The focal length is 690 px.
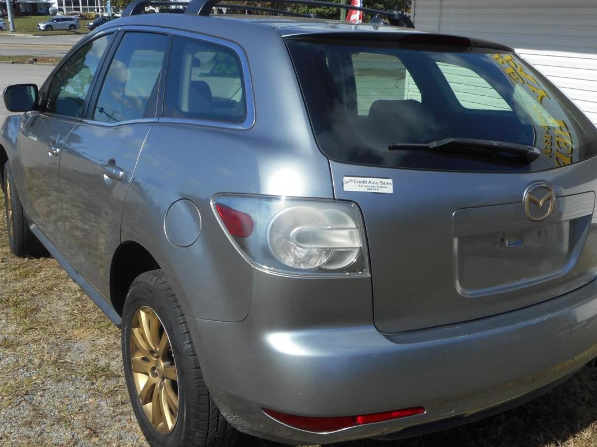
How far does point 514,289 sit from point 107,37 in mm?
2453

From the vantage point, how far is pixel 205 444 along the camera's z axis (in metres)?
2.49

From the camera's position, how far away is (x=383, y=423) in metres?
2.19

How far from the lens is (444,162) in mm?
2267

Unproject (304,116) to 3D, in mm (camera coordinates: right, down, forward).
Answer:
(19, -345, 2240)

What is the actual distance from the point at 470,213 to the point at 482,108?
0.64m

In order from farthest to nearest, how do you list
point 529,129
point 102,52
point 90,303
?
point 90,303 → point 102,52 → point 529,129

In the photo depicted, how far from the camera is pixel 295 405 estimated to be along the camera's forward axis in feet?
6.96

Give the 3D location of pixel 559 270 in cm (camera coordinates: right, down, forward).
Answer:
(95, 17, 254)

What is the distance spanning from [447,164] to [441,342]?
0.58 m

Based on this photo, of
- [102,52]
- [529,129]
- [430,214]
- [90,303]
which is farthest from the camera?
[90,303]

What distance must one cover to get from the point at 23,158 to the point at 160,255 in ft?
7.52

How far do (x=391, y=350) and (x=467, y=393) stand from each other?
34 cm

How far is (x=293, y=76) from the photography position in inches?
92.3

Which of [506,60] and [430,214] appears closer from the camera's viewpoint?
[430,214]

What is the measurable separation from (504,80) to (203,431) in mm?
1877

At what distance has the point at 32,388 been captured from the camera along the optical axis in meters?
3.31

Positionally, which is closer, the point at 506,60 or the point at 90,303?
the point at 506,60

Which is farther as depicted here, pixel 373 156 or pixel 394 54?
pixel 394 54

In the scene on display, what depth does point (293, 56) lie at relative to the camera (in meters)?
2.41

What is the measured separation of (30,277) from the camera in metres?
4.74

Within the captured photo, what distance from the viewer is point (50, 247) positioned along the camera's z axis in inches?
162

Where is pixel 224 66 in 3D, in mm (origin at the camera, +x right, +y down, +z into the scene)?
(-284, -600, 2648)
